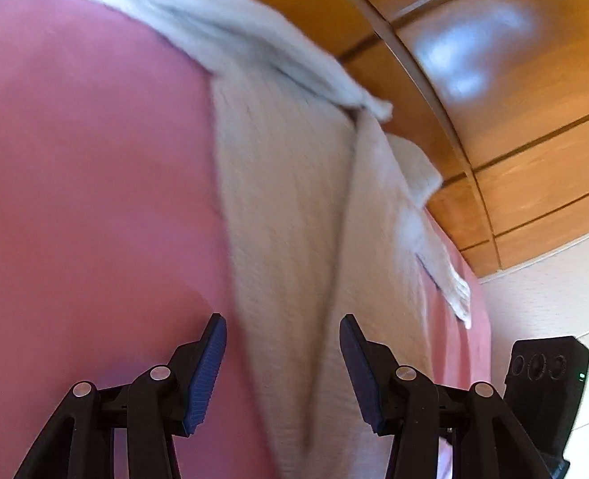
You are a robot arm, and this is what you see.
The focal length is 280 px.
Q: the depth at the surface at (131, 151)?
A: 4.3in
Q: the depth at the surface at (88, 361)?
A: 2.6in
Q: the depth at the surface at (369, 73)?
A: 14.8in
